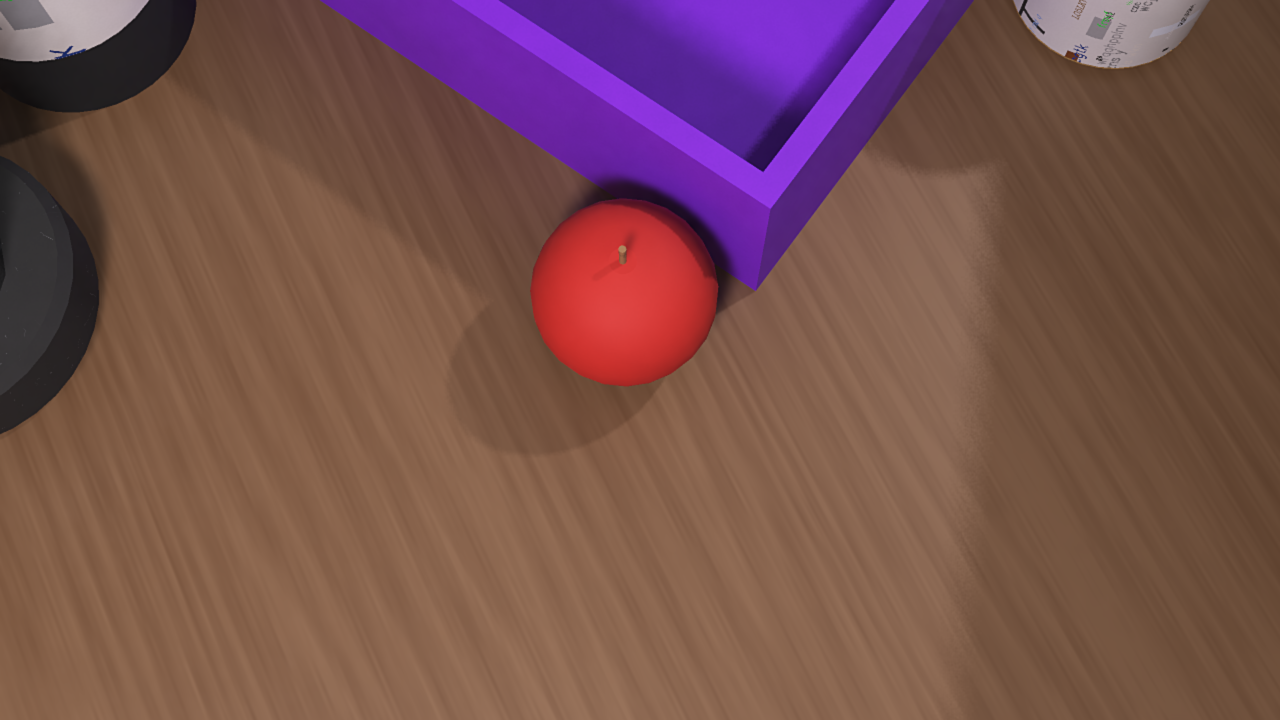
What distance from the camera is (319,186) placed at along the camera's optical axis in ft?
1.938

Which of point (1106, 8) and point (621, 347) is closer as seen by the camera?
point (621, 347)

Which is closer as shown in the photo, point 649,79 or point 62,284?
point 62,284

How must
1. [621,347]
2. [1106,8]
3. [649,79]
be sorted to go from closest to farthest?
1. [621,347]
2. [1106,8]
3. [649,79]

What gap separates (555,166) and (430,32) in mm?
68

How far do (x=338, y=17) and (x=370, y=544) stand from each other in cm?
20.9

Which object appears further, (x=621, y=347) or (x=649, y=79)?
(x=649, y=79)

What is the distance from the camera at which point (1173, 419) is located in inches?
22.06

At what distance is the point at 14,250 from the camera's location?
1.790 feet

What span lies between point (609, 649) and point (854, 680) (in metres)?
0.083

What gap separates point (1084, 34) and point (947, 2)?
5.8 centimetres

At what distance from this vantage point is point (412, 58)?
603 mm

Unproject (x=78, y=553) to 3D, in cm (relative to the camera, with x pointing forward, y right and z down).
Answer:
(54.8, -19.5, 6.7)

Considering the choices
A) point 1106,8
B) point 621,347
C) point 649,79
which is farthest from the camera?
point 649,79

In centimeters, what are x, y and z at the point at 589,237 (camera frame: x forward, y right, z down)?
(52.2, -1.7, -4.0)

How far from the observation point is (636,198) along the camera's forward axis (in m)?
0.575

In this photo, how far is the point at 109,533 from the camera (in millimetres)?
550

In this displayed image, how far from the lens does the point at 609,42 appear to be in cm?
60.5

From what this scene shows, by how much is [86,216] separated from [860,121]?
0.941 feet

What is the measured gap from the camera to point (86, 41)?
0.560 metres

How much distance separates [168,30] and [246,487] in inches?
6.96

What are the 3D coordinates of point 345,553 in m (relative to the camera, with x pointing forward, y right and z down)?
(0.547, -0.102, 0.067)

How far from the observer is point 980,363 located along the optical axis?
56.7cm
